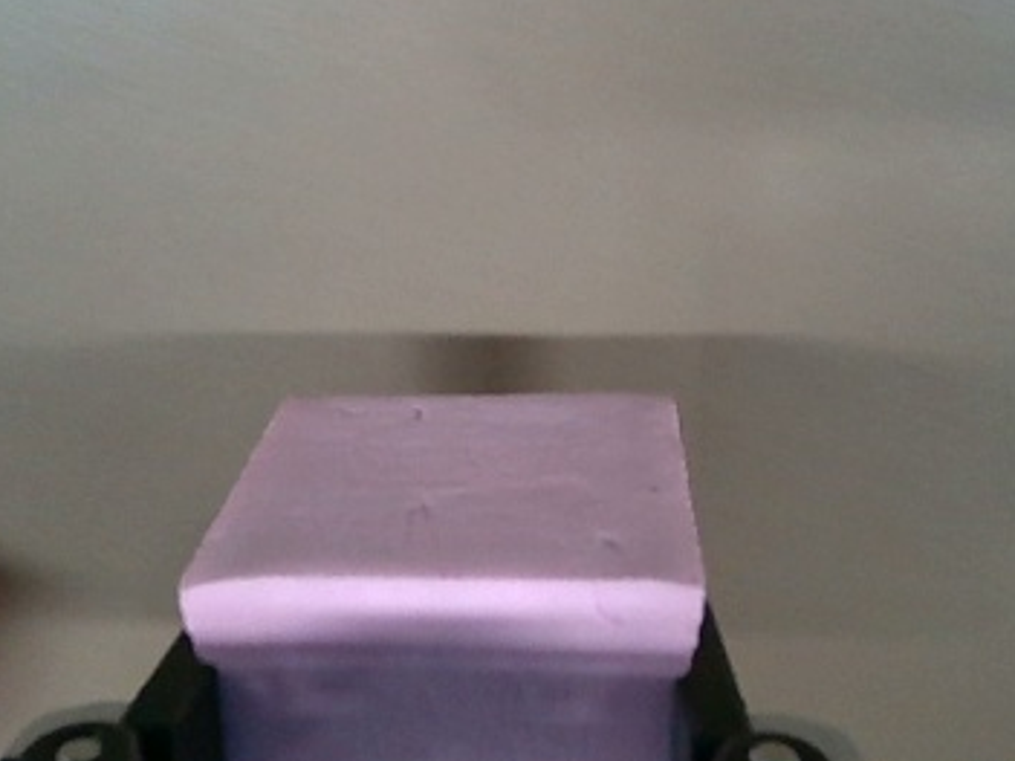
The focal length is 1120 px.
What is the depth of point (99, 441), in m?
0.239
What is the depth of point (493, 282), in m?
0.227
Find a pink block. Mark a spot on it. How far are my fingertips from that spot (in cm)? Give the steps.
Where the fingertips would meet: at (456, 685), depth ≈ 16.4 cm
Pink block: at (443, 594), depth ≈ 13.0 cm
Forward = object depth − fingertip depth = 13.0 − 16.4 = -3.4 cm
Right of the fingertips ≈ 0.1 cm
Down from the fingertips ≈ -2.4 cm
Total distance = √(forward² + right² + down²) = √((-3.4)² + 0.1² + (-2.4)²) = 4.2 cm
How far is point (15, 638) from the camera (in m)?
0.252
